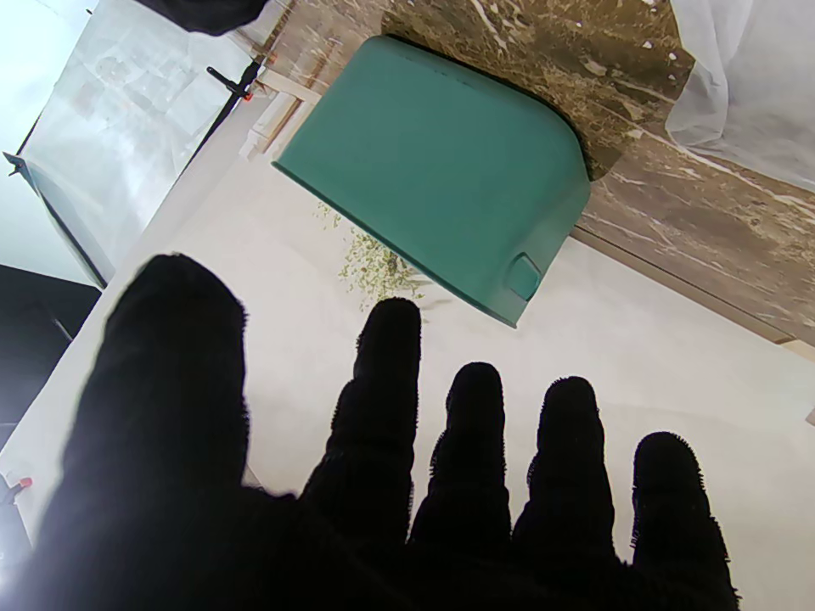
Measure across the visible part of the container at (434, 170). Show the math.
Real size ≈ 14.4 cm
Edge pixels: (390, 249), (508, 84)
Size in pixels = √((508 - 390)² + (249 - 84)²) = 203 px
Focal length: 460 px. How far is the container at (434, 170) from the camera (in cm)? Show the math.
Depth = focal length × real size / size in pixels = 460 × 14.4 / 203 = 32.6 cm
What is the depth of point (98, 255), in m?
1.84
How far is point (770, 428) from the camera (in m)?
0.51
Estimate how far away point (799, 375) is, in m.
0.51
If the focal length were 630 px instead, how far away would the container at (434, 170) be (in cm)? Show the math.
Depth = focal length × real size / size in pixels = 630 × 14.4 / 203 = 44.7 cm
